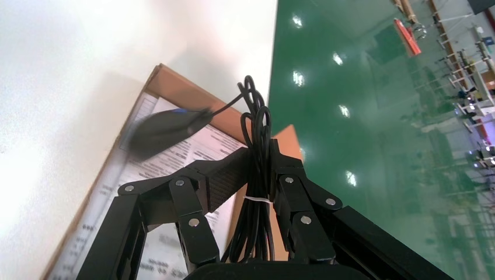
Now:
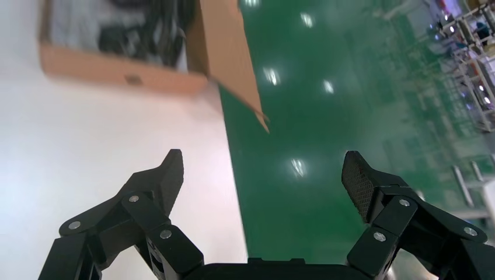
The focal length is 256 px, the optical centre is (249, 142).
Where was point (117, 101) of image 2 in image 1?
out of view
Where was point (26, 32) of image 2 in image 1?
[51, 247]
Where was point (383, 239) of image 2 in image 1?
on the gripper
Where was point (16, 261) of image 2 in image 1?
out of view
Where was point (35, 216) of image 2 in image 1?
out of view
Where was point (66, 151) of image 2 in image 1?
out of view
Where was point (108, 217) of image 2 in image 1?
on the gripper
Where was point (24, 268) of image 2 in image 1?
out of view
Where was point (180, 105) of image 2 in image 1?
out of view
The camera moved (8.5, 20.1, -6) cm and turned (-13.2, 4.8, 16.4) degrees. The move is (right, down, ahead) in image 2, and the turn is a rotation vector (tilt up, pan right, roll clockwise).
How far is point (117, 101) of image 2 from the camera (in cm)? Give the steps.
Same point in image 1: out of view, so can't triangulate
Depth by eye ≈ 30.3 cm
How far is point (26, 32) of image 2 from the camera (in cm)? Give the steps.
Same point in image 1: (51, 247)
Lens distortion: small
With the camera's turn undone = (51, 247) rotated by (13.2, -4.8, -16.4) degrees = (64, 240)
Shift in y = 240 - 32 = 208 px
Pixels from centre = 240 - 142 = 98 px
Depth = (focal length · move down - pixels from centre · move ahead) / shift = (256 · 20.1 - 98 · (-6)) / 208 = (5145.6 - (-588)) / 208 = 5733.6 / 208 = 27.6 cm
